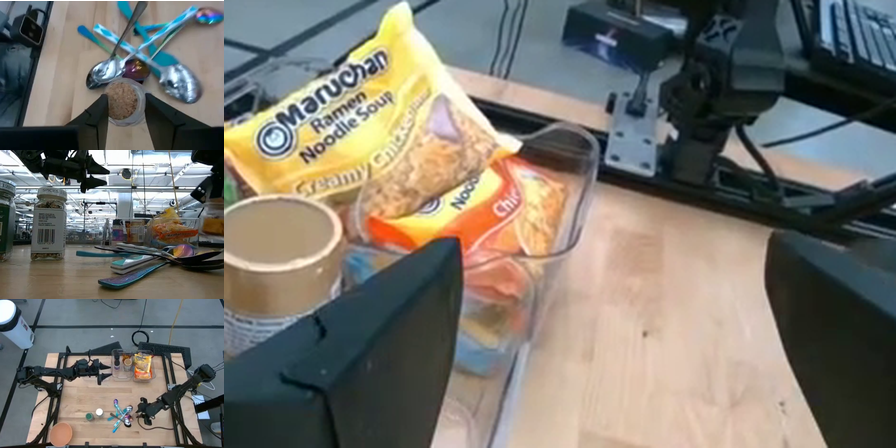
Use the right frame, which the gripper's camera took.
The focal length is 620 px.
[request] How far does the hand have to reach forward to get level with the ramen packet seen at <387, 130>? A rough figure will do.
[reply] 26 centimetres
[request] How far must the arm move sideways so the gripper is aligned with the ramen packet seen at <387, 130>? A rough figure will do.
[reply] Left: 11 centimetres
